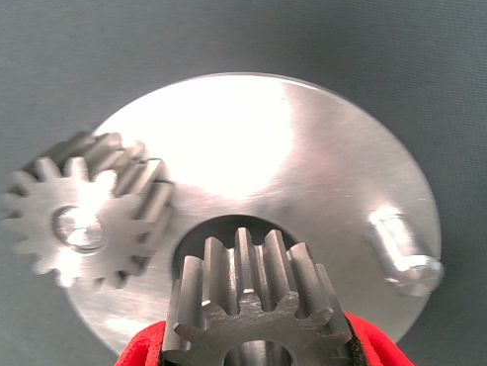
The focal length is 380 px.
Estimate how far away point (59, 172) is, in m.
0.098
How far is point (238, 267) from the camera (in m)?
0.085
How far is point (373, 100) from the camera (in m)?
0.116
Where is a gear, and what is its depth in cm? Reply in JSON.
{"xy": [90, 207], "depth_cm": 10.1}
